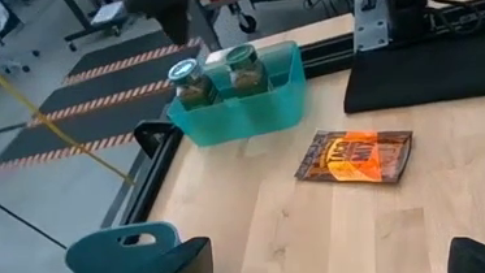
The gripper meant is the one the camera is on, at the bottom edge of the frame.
Find the left/right offset of the orange-and-dark packet at (350, 156) relative to the tips of the gripper.
Answer:
right by 55 mm
How far in front of the tool tip does the orange-and-dark packet at (350, 156) sit along the gripper's axis, ignoring sideways offset?
Answer:
approximately 369 mm
